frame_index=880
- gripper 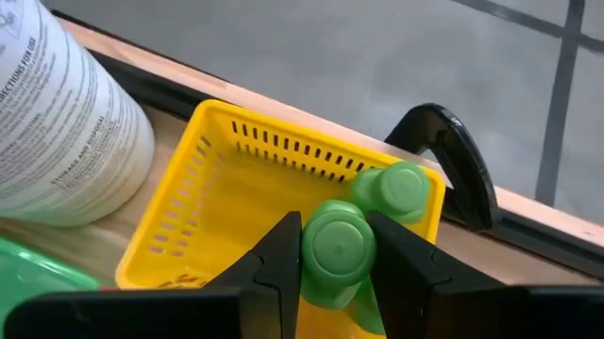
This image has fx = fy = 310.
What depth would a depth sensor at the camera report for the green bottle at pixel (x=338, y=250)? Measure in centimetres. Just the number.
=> 8.4
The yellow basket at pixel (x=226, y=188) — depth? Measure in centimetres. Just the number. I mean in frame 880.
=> 22.3
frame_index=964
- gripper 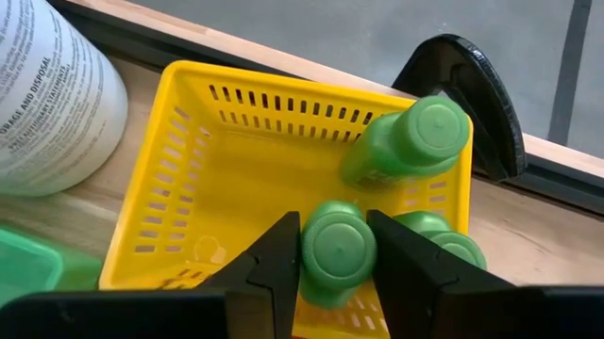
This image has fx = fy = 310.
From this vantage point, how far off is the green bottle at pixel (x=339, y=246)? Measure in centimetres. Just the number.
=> 8.4
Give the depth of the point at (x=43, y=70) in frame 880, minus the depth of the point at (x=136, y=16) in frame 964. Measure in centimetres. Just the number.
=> -7.8
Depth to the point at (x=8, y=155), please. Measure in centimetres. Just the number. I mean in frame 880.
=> 12.4
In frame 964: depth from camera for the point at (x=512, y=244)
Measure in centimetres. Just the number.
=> 19.4
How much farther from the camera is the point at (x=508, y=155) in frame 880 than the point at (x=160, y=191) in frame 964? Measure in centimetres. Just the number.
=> 106.9
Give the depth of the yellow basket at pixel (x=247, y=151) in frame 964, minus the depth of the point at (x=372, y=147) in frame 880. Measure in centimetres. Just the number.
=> -4.3
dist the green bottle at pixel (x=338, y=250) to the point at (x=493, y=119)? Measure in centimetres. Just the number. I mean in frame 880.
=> 142.8
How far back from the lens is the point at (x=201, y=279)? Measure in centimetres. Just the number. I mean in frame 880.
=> 19.5
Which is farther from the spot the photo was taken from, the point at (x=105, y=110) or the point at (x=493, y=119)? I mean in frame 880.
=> point at (x=493, y=119)
